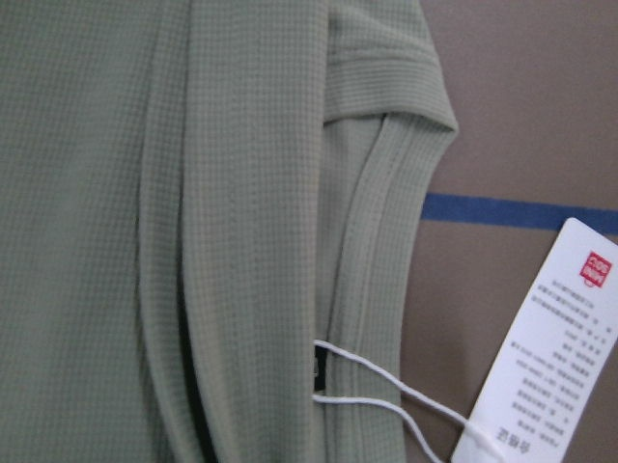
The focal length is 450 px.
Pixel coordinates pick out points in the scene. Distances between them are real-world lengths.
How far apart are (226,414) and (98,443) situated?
3.8 centimetres

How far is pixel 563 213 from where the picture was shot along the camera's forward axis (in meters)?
0.17

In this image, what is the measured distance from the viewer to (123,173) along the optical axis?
139 mm

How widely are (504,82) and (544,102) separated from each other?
0.058 ft

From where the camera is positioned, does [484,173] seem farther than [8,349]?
Yes

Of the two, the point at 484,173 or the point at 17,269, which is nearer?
the point at 17,269

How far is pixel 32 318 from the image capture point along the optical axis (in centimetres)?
13.1

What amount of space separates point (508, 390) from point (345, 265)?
75 mm

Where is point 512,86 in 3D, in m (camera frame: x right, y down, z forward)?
(0.076, -0.054, 0.168)

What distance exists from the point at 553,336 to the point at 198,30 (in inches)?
6.45

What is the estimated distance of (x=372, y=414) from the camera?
148 millimetres

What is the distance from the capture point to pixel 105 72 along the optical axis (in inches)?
5.54

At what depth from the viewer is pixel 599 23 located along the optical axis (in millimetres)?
177

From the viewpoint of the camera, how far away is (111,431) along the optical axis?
5.22 inches

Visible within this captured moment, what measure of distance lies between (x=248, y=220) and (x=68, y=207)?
2.14 inches

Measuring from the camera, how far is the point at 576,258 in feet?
0.55

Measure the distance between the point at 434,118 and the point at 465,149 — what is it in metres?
0.02

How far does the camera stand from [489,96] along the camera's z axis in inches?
6.54

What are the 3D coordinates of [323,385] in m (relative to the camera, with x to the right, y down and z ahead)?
(0.004, 0.051, 0.145)

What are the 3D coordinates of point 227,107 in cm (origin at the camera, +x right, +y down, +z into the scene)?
(-2.7, -4.0, 14.5)
